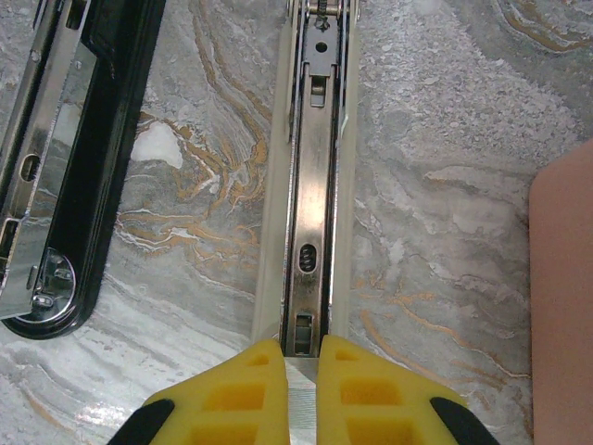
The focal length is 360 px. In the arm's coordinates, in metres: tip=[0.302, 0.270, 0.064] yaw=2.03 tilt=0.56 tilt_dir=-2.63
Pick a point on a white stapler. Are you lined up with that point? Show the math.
White stapler: pixel (315, 185)
Going straight down, the gripper lands at: (302, 350)
Error right in the image ≈ 0.004 m
Error up in the image ≈ 0.049 m
Image right, in the arm's axes = (cos(yaw), sin(yaw)) = (cos(2.03), sin(2.03)) = (-0.443, 0.896)
Image up, in the arm's axes = (-sin(yaw), cos(yaw)) = (-0.896, -0.443)
Move = error right × image right + error up × image up = 0.004 × (-0.443, 0.896) + 0.049 × (-0.896, -0.443) = (-0.046, -0.018) m
Goal = tip + move = (0.302, 0.270) + (-0.046, -0.018) = (0.256, 0.252) m
Distance to move = √((-0.046)² + (-0.018)²) = 0.049 m
Lined up (within 0.02 m)? 0.049 ≥ 0.02, so no
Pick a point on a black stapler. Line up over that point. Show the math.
Black stapler: pixel (84, 158)
Going straight down, the gripper lands at: (302, 350)
Error right in the image ≈ -0.081 m
Error up in the image ≈ 0.066 m
Image right, in the arm's axes = (cos(yaw), sin(yaw)) = (cos(2.03), sin(2.03)) = (-0.443, 0.896)
Image up, in the arm's axes = (-sin(yaw), cos(yaw)) = (-0.896, -0.443)
Move = error right × image right + error up × image up = -0.081 × (-0.443, 0.896) + 0.066 × (-0.896, -0.443) = (-0.023, -0.102) m
Goal = tip + move = (0.302, 0.270) + (-0.023, -0.102) = (0.279, 0.168) m
Distance to move = √((-0.023)² + (-0.102)²) = 0.105 m
Lined up to begin with (within 0.02 m)? 0.105 ≥ 0.02, so no
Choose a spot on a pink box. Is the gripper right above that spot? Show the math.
Pink box: pixel (564, 297)
Going straight down, the gripper lands at: (302, 350)
Error right in the image ≈ 0.084 m
Error up in the image ≈ 0.013 m
Image right, in the arm's axes = (cos(yaw), sin(yaw)) = (cos(2.03), sin(2.03)) = (-0.443, 0.896)
Image up, in the arm's axes = (-sin(yaw), cos(yaw)) = (-0.896, -0.443)
Move = error right × image right + error up × image up = 0.084 × (-0.443, 0.896) + 0.013 × (-0.896, -0.443) = (-0.049, 0.070) m
Goal = tip + move = (0.302, 0.270) + (-0.049, 0.070) = (0.253, 0.340) m
Distance to move = √((-0.049)² + 0.070²) = 0.085 m
Lined up (within 0.02 m)? 0.085 ≥ 0.02, so no
